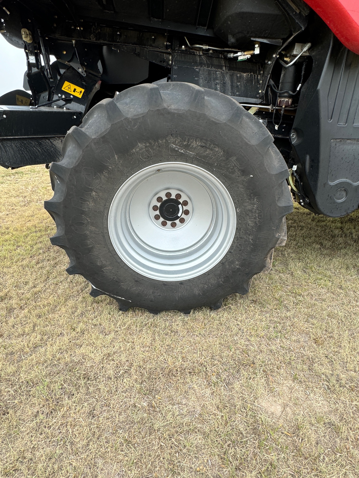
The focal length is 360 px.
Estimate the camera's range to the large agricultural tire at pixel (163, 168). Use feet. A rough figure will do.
7

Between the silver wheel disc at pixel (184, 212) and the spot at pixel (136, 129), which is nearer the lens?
spot at pixel (136, 129)

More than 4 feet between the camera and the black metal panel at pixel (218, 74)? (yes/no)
Yes.

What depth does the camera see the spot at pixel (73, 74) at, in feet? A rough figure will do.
9

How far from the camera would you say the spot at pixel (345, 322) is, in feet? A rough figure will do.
8

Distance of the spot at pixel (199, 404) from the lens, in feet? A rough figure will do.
6

